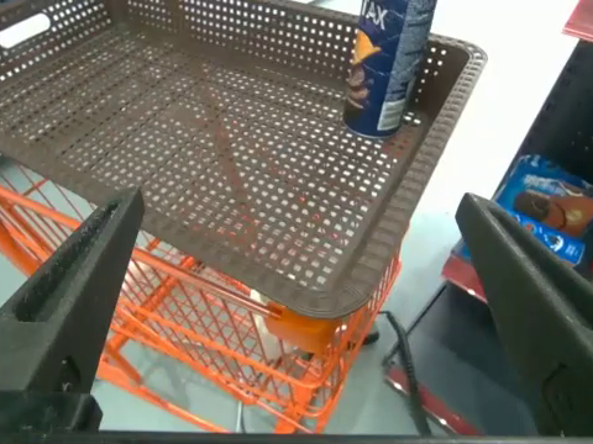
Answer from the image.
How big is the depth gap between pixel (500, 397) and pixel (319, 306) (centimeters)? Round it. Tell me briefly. Pixel (500, 397) is 74 cm farther back.
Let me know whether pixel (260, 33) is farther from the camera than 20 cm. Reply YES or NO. YES
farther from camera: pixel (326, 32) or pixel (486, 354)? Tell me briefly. Pixel (486, 354) sits farther back.
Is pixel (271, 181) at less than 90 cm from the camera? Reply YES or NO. YES
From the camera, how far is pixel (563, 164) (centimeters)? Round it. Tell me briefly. About 72 cm from the camera.
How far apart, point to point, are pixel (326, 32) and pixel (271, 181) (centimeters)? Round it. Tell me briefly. Approximately 21 cm.
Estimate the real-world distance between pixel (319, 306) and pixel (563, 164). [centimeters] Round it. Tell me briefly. It comes to 68 cm.
